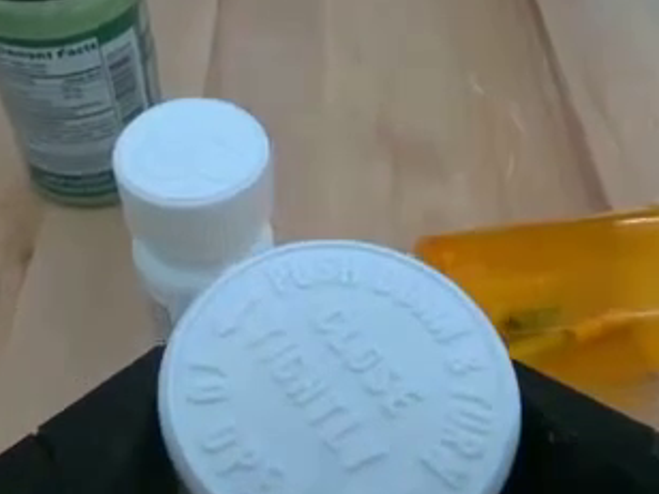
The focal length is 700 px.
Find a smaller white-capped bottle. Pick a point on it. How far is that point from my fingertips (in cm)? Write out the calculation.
Where the fingertips would meet: at (334, 369), depth ≈ 10.9 cm
Smaller white-capped bottle: at (195, 184), depth ≈ 14.2 cm
Forward = object depth − fingertip depth = 14.2 − 10.9 = 3.3 cm
Right of the fingertips ≈ -2.5 cm
Down from the fingertips ≈ -3.2 cm
Distance = √(forward² + right² + down²) = √(3.3² + (-2.5)² + (-3.2)²) = 5.2 cm
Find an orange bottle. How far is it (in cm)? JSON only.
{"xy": [580, 291], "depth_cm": 16.6}
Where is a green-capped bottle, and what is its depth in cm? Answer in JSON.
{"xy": [48, 37], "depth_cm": 17.8}
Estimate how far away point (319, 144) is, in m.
0.244
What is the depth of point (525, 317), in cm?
16.8
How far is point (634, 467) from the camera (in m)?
0.066
